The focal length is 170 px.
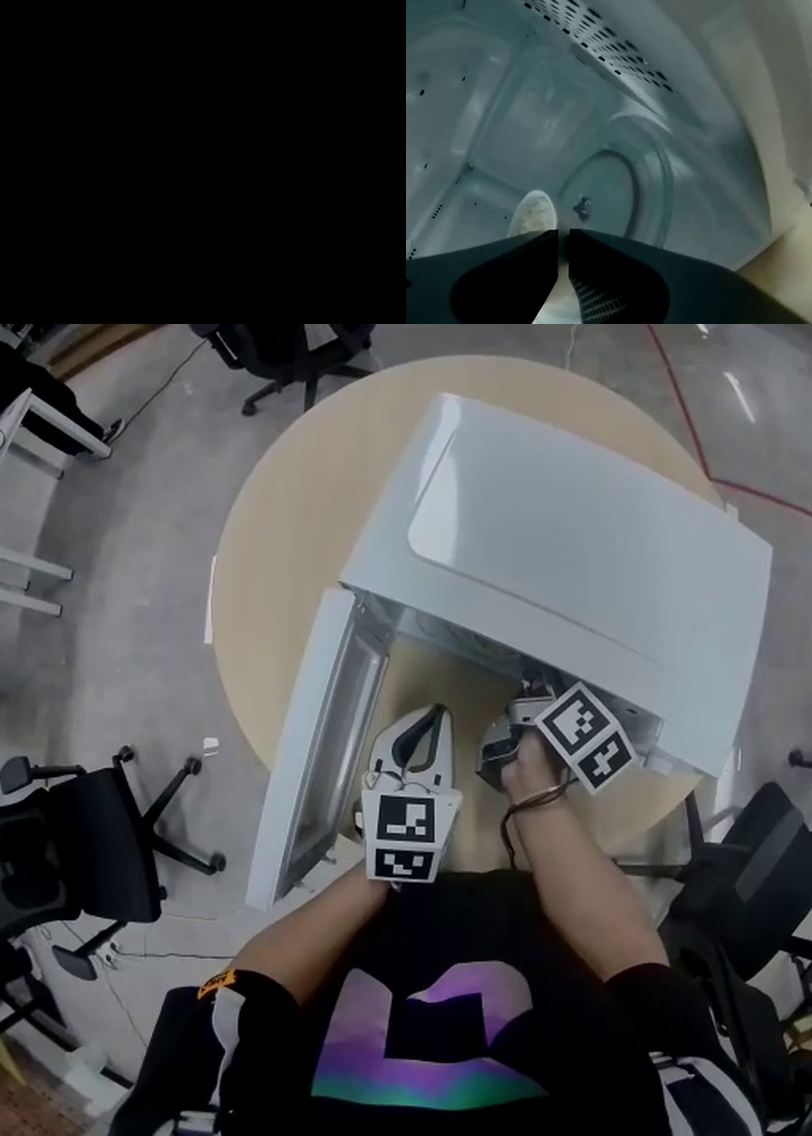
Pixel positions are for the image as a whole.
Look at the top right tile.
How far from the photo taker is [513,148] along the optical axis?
28.0cm

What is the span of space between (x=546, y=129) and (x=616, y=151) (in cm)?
13.4

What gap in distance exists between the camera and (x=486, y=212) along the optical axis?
0.26 m

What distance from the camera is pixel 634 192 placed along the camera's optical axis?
6.75 inches

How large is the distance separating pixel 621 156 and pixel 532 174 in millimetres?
201

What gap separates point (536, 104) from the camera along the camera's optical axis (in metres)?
0.25

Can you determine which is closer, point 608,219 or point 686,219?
point 686,219

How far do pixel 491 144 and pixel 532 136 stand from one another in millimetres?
79

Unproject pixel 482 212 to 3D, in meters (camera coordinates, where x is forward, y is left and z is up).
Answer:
(0.254, 0.226, -0.100)

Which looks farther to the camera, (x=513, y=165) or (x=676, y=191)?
(x=513, y=165)

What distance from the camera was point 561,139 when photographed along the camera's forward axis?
0.953 ft

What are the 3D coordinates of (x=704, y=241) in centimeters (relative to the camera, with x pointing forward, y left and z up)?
(10.6, -6.4, -5.2)

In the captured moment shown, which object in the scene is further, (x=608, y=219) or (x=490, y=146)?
(x=490, y=146)

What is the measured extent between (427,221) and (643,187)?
0.29m

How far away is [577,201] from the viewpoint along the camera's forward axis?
9.35 inches

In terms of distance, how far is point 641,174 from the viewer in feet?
0.57

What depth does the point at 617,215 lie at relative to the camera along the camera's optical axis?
17.4 cm
